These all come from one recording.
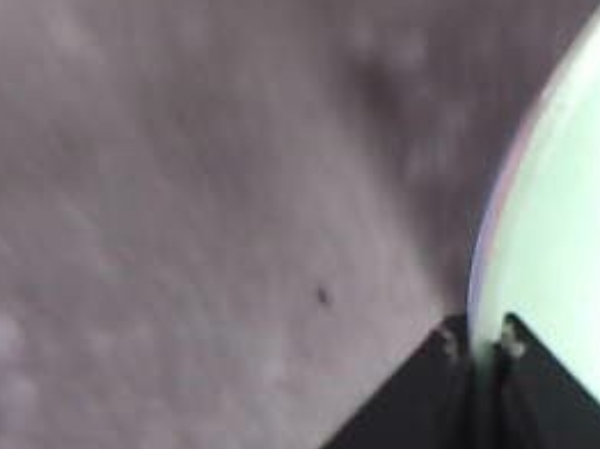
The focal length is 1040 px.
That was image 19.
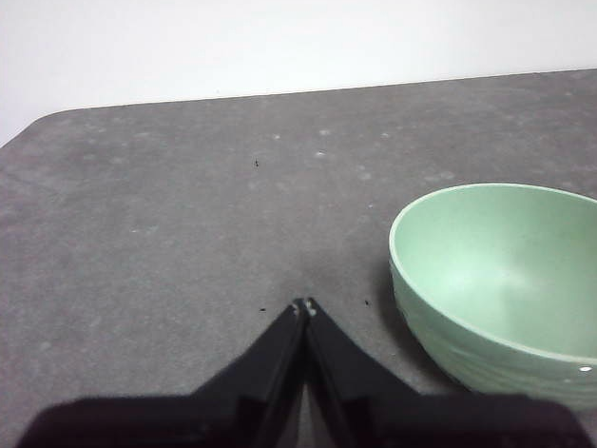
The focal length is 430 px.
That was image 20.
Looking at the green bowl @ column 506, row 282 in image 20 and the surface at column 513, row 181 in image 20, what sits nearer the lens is the green bowl @ column 506, row 282 in image 20.
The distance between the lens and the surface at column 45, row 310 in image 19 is 28.7 centimetres.
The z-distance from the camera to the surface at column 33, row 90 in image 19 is 29.4 centimetres.
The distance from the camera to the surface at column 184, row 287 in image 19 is 28.4 centimetres.
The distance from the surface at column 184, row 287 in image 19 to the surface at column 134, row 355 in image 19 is 2.1 centimetres.
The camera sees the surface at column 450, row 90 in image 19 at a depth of 28.3 centimetres.
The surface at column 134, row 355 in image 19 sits 28.3 centimetres from the camera.
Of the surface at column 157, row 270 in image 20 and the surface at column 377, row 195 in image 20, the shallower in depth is the surface at column 157, row 270 in image 20.
